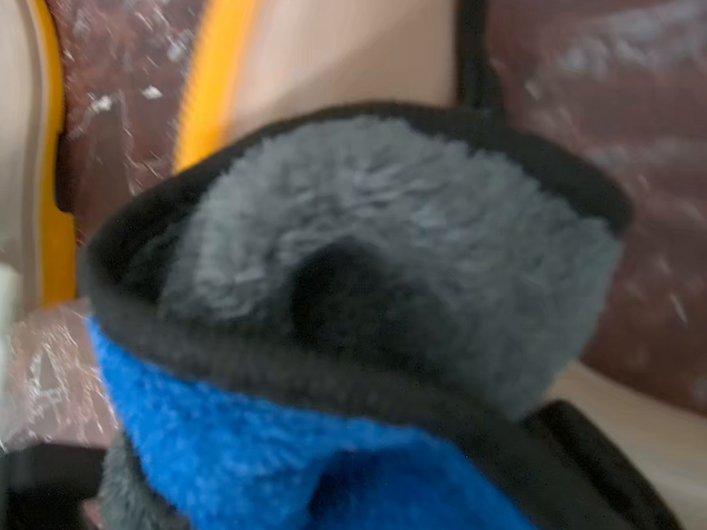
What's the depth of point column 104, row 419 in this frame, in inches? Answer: 10.6 inches from the camera.
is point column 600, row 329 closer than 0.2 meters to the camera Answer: yep
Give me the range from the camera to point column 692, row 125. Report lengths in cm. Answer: The camera is 12.0 centimeters from point column 692, row 125.
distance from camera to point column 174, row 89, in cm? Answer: 20.0 centimeters or so.
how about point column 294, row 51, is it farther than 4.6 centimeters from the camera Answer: yep
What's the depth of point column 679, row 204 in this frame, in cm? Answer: It's 12.3 centimeters away.
